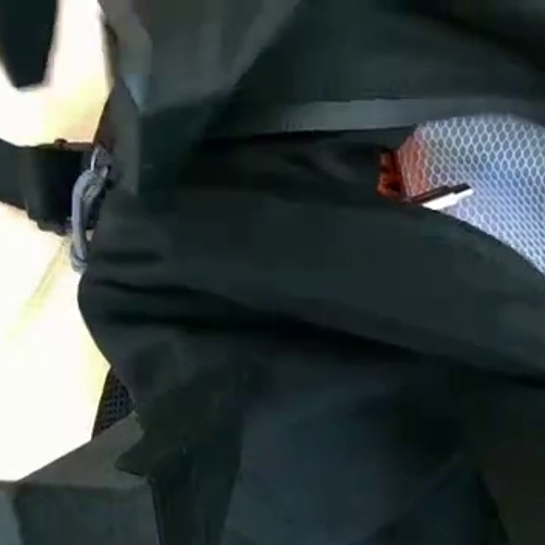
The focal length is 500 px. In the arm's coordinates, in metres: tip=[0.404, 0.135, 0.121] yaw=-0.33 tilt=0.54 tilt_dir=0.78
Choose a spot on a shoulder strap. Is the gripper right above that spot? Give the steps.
Shoulder strap: pixel (25, 176)
Spot straight below the gripper: (258, 352)
Offset right in the image ≈ -0.092 m
Offset up in the image ≈ 0.065 m
Image right, in the arm's axes = (cos(yaw), sin(yaw)) = (cos(-0.33), sin(-0.33)) = (0.946, -0.324)
Image up, in the arm's axes = (-sin(yaw), cos(yaw)) = (0.324, 0.946)
Move = offset right × image right + offset up × image up = -0.092 × (0.946, -0.324) + 0.065 × (0.324, 0.946) = (-0.066, 0.091) m
New position = tip + move = (0.404, 0.135) + (-0.066, 0.091) = (0.338, 0.226) m
Length of the move = √((-0.066)² + 0.091²) = 0.112 m
Lined up (within 0.02 m)? 0.112 ≥ 0.02, so no
